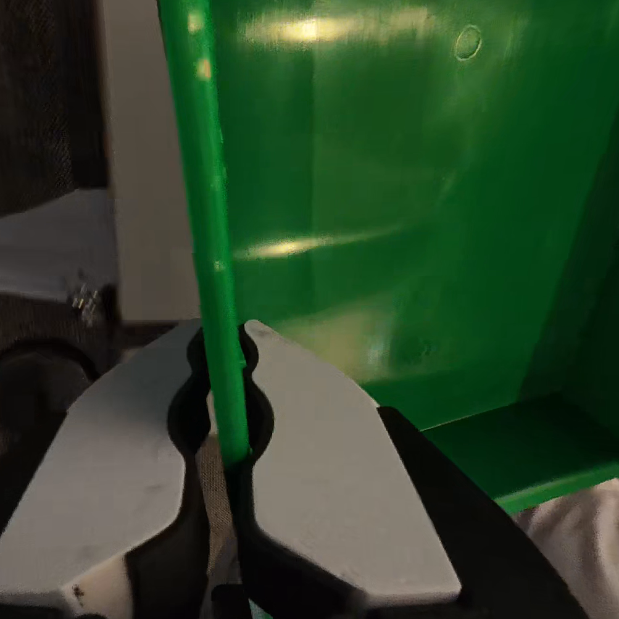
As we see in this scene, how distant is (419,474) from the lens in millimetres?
83

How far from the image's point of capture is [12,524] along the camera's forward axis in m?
0.064

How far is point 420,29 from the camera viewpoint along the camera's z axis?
0.543 ft

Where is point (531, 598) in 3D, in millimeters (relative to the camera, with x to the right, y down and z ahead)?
(27, 37, 65)

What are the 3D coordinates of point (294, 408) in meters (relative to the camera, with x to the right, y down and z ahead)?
(-0.004, 0.020, 0.095)

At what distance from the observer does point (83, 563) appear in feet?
0.196

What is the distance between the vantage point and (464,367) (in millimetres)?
241

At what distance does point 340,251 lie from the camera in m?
0.184

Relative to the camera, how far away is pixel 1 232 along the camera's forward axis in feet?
1.848

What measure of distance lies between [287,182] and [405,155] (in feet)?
0.142

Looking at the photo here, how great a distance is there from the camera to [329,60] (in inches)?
6.14

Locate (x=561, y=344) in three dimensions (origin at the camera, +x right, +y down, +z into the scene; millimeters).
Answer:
(117, 19, 262)

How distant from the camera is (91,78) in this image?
872 millimetres
